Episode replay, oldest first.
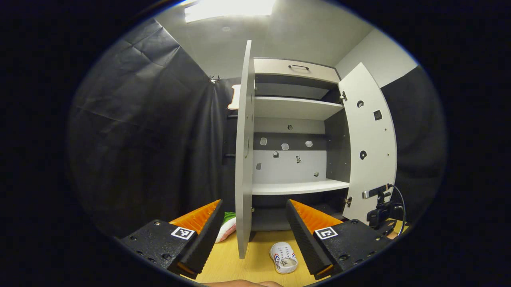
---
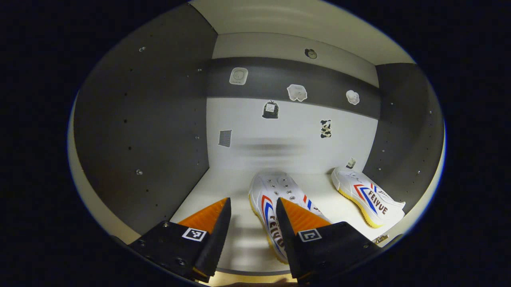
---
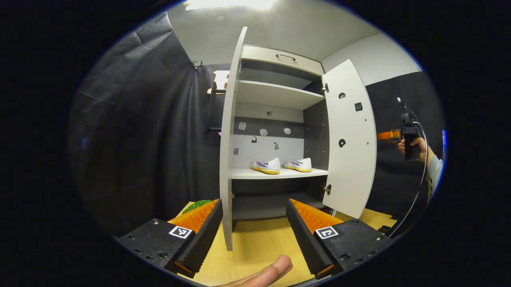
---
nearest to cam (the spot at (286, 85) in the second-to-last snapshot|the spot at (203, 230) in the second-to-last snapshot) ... spot at (203, 230) in the second-to-last snapshot
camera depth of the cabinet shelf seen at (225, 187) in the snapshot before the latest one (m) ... 0.24
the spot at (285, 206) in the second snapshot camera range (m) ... 0.12
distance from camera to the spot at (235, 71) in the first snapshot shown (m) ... 1.21
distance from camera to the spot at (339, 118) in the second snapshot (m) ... 0.26
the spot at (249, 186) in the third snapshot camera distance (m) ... 0.73
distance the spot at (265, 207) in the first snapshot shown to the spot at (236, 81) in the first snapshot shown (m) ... 1.21
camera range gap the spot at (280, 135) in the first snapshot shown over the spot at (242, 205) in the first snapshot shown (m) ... 0.53
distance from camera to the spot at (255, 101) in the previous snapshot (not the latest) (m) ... 0.25
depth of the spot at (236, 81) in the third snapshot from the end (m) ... 1.08
